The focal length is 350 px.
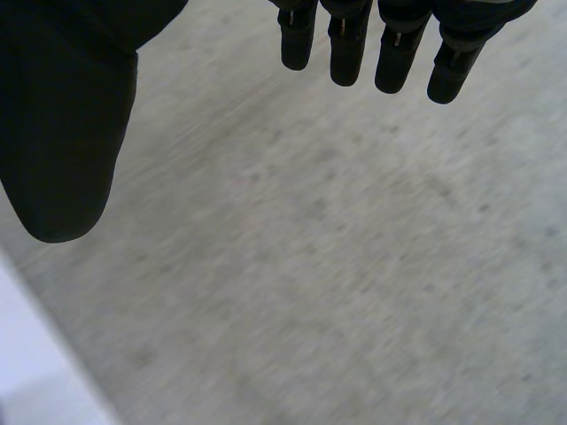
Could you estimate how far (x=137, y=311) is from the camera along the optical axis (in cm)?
48.8

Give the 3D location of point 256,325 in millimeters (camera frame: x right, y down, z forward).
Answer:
(-34, 163, 490)

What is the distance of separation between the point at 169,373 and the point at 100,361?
0.315ft

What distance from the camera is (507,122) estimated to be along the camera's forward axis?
22.12 inches

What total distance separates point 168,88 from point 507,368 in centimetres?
65.4

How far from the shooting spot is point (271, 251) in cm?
51.1

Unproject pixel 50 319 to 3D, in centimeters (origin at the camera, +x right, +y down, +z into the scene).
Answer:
(-32.1, 15.3, 48.1)

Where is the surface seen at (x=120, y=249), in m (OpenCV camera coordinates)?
(-0.232, 0.057, 0.504)

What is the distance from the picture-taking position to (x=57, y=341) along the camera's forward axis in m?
0.47

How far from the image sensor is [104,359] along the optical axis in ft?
1.56

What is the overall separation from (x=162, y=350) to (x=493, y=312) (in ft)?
1.56

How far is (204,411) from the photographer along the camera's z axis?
46.7 cm

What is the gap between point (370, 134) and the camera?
0.55 m

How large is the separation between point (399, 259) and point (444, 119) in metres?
0.24

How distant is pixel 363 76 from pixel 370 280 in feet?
1.07

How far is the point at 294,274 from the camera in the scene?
505 millimetres

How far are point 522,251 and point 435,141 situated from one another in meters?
0.21

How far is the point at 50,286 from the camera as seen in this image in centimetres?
49.0
